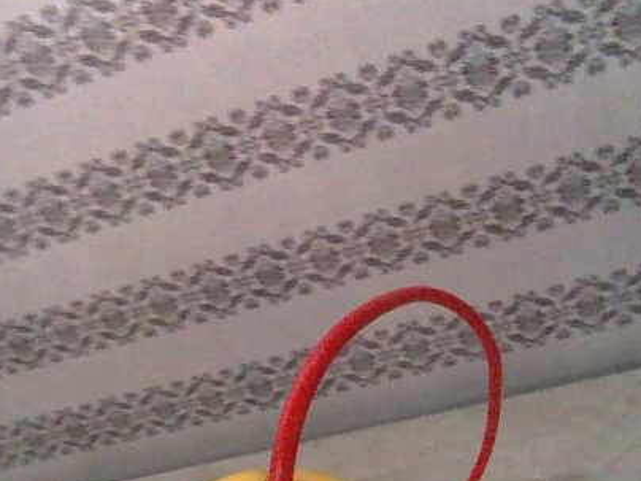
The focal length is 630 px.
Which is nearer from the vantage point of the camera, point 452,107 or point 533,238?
point 452,107

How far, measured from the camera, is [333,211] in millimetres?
604

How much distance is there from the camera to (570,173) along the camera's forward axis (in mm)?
588

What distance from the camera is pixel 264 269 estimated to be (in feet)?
2.071

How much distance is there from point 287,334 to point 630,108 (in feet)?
1.255

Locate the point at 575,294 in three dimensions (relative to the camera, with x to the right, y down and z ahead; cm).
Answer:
(25.4, 5.5, 64.6)

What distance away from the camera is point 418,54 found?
21.20 inches

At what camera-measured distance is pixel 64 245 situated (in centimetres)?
61.6

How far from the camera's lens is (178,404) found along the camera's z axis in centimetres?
70.9

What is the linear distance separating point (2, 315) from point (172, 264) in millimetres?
207

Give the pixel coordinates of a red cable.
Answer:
(392,297)

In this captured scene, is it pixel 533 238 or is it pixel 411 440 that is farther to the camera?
pixel 411 440

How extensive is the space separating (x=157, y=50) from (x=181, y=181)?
121mm

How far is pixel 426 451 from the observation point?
2.099ft

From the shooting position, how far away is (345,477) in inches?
25.19

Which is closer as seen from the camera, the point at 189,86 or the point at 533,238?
the point at 189,86

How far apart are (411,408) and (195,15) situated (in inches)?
18.53

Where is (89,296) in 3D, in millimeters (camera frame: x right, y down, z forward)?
(-245, 59, 643)
